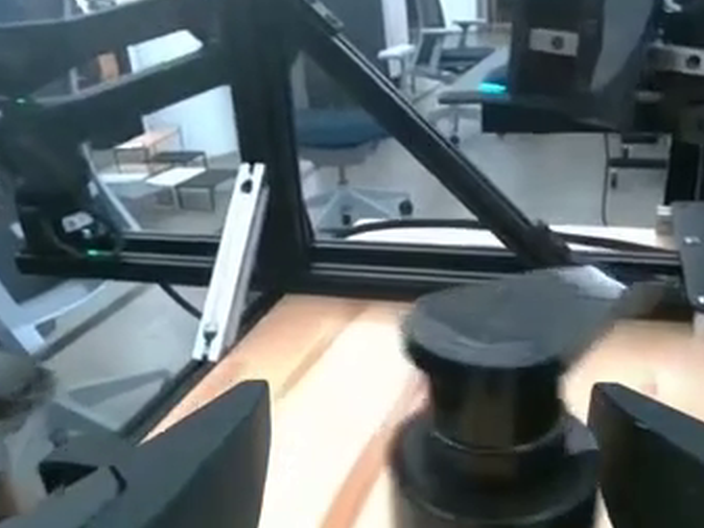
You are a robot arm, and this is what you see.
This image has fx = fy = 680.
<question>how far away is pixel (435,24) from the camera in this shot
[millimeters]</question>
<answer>Roughly 3674 millimeters from the viewpoint.</answer>
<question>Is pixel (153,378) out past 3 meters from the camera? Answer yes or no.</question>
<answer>no</answer>
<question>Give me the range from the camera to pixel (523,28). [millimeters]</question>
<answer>That's 313 millimeters.</answer>
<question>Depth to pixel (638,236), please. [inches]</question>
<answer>I'd say 21.6 inches.</answer>
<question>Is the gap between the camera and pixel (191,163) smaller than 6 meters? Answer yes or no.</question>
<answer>yes</answer>
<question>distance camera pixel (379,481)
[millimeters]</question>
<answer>Estimated at 323 millimeters.</answer>
